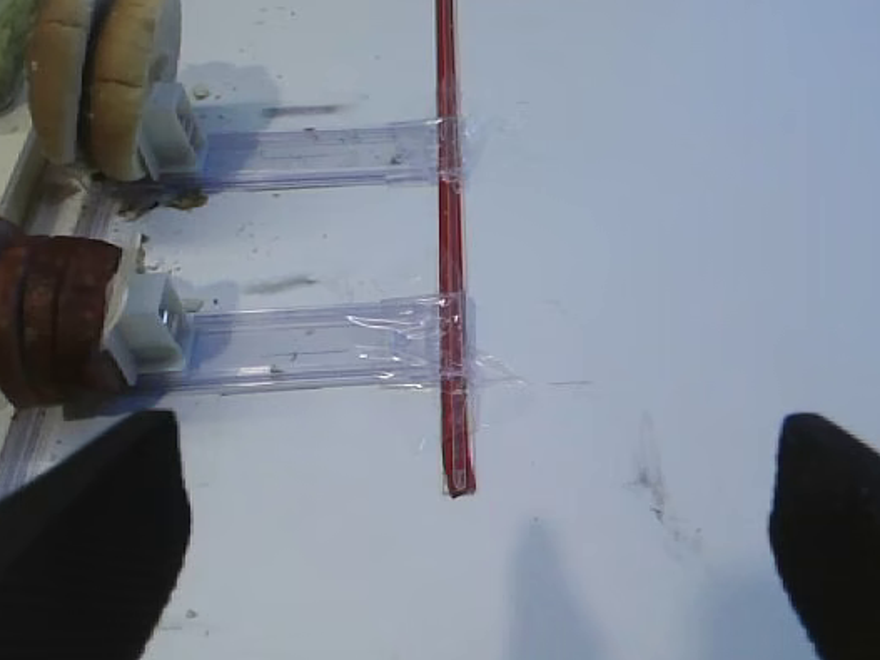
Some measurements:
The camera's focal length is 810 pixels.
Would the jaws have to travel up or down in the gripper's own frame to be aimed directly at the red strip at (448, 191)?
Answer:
down
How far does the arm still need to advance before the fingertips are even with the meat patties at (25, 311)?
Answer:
13.7cm
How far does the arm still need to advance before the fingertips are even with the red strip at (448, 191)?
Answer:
24.8cm
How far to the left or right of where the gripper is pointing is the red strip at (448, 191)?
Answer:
1.3cm to the left
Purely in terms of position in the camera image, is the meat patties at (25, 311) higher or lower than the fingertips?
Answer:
higher
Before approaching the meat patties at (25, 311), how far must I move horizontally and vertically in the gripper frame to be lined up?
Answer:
14.3cm to the left, 4.0cm down
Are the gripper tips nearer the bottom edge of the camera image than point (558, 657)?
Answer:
no
